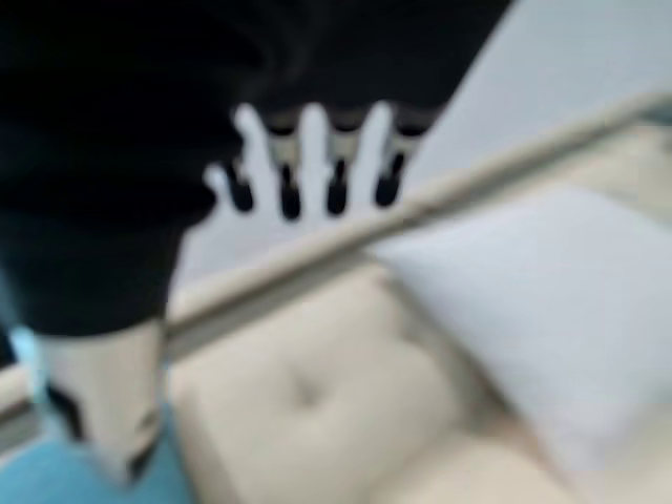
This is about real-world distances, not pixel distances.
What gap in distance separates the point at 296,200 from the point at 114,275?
10.1cm

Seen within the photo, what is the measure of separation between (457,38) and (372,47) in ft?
0.06

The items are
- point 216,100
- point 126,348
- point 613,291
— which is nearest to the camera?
point 216,100

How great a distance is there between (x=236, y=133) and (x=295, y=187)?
0.288ft

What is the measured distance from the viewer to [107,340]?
0.07 m

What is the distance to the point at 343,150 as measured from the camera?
0.445ft

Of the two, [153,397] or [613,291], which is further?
[613,291]

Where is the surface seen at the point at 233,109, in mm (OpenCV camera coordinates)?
(-16, -29, 60)

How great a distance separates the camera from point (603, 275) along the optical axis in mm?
447

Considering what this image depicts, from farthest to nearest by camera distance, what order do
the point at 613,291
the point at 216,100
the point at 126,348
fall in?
the point at 613,291 > the point at 126,348 > the point at 216,100

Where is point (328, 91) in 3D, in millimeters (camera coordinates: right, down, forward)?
(2, -43, 82)

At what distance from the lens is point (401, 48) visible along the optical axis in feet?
0.24

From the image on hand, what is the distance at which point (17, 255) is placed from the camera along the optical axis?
0.182ft

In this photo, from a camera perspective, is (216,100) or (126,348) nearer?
(216,100)

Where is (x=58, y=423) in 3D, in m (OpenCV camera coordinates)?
(-0.068, 0.040, 0.085)

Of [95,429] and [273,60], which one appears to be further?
[95,429]

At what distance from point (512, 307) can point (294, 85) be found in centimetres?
44.2

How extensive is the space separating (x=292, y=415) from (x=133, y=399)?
37.7cm

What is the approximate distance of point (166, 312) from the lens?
0.09 meters

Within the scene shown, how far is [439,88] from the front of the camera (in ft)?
0.28

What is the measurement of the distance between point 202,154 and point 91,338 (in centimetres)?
4.2

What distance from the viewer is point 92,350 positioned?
0.223ft

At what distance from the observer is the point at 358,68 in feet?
0.25
